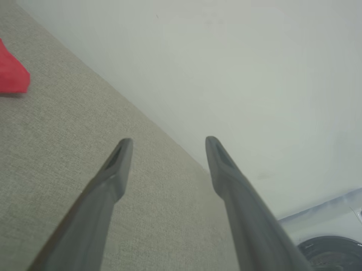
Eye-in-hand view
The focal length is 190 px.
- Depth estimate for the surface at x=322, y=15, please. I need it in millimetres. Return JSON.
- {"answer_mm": 501}
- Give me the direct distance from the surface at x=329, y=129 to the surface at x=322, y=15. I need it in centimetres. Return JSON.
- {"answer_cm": 47.4}
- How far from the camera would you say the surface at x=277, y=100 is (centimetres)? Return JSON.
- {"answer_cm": 66.0}
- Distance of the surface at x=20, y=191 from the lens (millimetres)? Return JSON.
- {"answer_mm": 155}
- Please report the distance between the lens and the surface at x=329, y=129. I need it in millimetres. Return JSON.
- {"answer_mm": 772}
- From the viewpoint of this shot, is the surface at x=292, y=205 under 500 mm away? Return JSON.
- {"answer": false}
